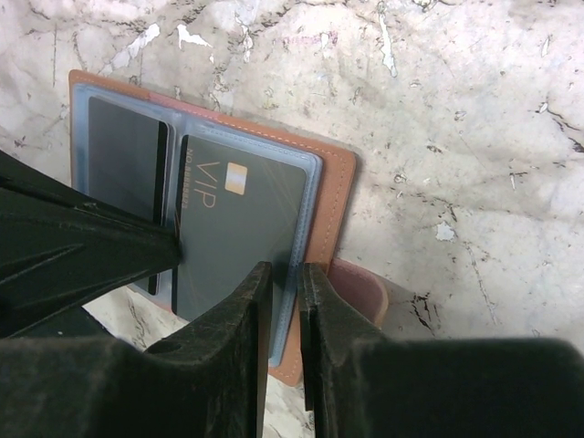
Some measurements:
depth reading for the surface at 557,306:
11.4 centimeters
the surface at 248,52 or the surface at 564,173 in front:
the surface at 564,173
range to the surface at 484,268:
12.3 centimeters
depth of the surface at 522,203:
11.5 centimeters
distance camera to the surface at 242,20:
15.3 centimeters
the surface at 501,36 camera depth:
11.0 centimeters
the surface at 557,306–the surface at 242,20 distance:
14.8 centimeters
